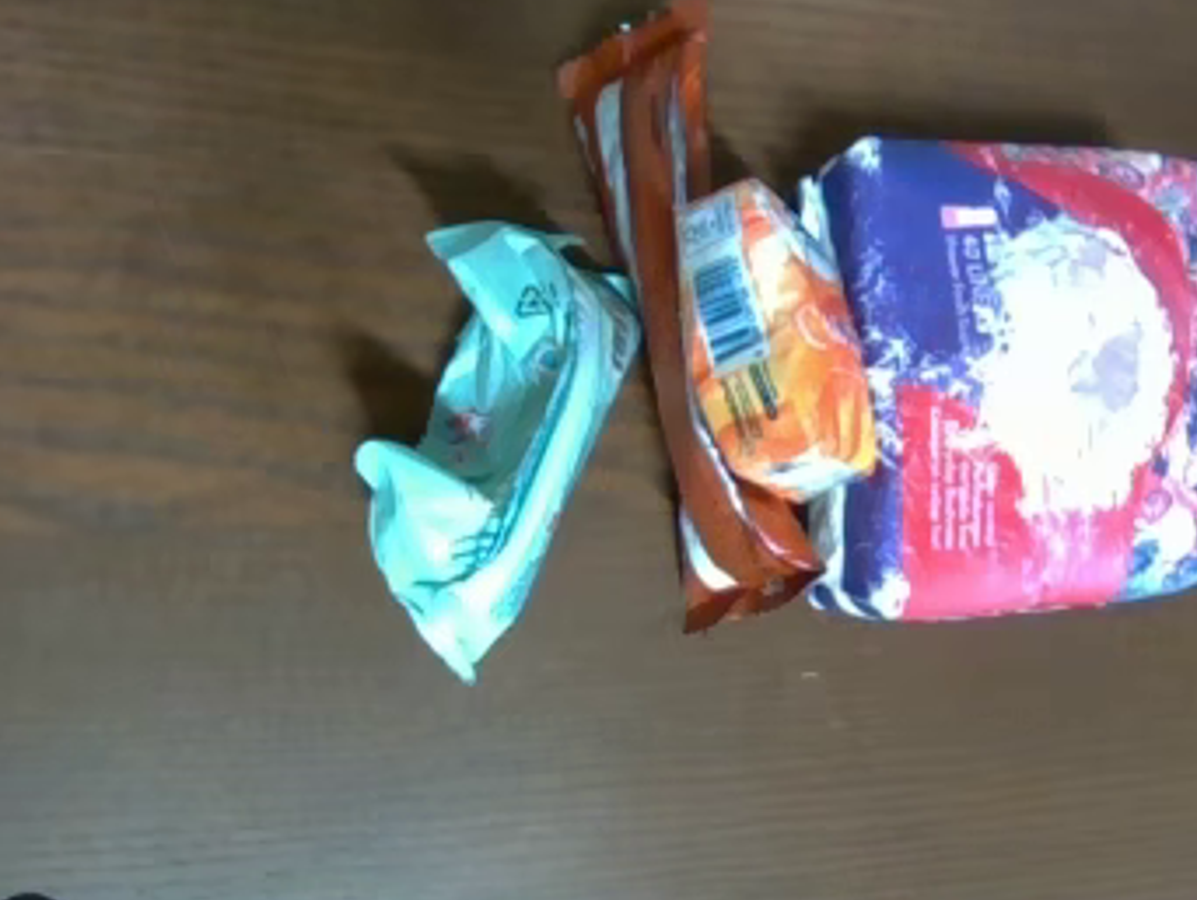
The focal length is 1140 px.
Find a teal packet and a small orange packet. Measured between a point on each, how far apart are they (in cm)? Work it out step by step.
Teal packet: at (467, 492), depth ≈ 27.8 cm
Small orange packet: at (778, 369), depth ≈ 27.8 cm
Difference across the image ≈ 8.2 cm
Depth difference = 27.8 - 27.8 = 0.0 cm
Distance = √(difference across the image² + depth difference²) = √(8.2² + 0.0²) = 8.2 cm
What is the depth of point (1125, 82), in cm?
39.4
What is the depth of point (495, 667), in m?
0.33
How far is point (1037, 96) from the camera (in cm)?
38.4
